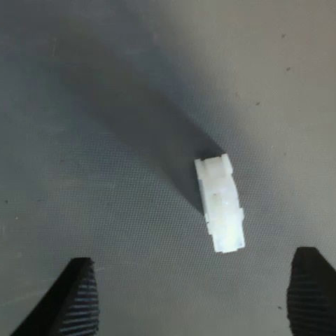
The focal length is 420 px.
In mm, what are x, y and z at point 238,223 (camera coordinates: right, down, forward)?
(22, 17, 130)

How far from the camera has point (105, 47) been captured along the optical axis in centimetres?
13.1

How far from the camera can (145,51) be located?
0.131m

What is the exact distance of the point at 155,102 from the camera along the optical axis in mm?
138

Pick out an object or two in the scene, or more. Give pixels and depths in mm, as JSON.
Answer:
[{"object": "terminal", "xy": [221, 203], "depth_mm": 127}]

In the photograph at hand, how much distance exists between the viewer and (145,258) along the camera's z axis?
0.539 feet

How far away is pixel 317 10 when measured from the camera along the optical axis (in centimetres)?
12.7

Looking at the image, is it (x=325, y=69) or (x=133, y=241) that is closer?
(x=325, y=69)

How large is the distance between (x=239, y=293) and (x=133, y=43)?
0.106m

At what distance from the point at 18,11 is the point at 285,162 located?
9.8cm

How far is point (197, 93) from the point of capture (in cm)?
13.7

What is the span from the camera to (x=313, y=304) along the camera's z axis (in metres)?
0.142

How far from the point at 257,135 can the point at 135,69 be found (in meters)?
0.046

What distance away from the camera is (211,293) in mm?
172

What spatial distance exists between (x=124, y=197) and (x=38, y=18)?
0.212ft

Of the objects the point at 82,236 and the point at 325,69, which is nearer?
the point at 325,69

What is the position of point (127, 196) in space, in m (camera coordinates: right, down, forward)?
(-0.015, 0.010, 0.153)
